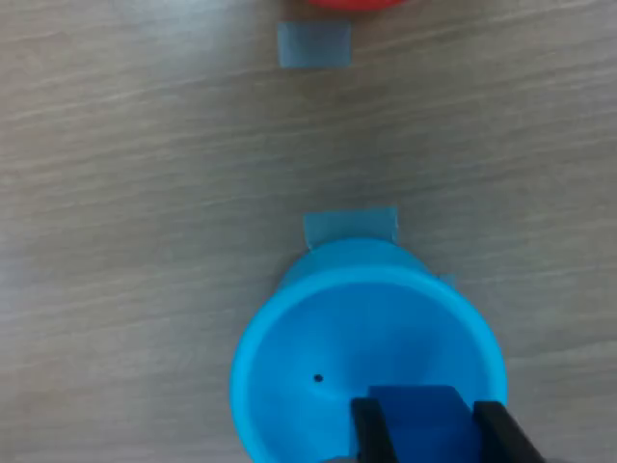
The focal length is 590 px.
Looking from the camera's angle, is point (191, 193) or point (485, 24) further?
point (191, 193)

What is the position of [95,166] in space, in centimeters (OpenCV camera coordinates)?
(-9.8, -3.1, 27.4)

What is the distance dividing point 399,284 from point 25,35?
19.6 cm

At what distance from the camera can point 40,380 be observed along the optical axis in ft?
0.98

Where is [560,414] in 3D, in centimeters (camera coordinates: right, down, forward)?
(12.5, 8.9, 29.4)

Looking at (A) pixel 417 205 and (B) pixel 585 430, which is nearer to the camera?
(A) pixel 417 205

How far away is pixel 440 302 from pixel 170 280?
138 mm

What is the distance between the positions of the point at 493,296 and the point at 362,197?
79 millimetres

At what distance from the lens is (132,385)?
0.981 ft

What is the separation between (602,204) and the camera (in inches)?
10.61

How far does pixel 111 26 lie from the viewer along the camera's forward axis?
0.26m

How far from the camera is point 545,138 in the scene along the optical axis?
26.3 cm

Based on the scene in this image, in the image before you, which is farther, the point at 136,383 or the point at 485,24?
the point at 136,383

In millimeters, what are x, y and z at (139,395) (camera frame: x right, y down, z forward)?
(-85, 82, 300)

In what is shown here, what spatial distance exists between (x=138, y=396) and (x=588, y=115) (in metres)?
0.25

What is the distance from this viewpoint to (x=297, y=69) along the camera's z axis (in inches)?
10.25

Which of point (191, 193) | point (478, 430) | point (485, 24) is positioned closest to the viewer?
point (478, 430)

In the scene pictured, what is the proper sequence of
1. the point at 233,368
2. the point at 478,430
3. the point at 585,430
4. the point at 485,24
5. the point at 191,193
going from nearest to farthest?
the point at 478,430 → the point at 233,368 → the point at 485,24 → the point at 191,193 → the point at 585,430

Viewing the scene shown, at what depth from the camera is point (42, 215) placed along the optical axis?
280 millimetres

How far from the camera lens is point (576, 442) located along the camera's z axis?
0.975 feet

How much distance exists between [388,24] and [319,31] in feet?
0.10

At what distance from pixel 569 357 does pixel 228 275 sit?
0.17 metres

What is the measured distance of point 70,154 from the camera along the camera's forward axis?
0.27 metres
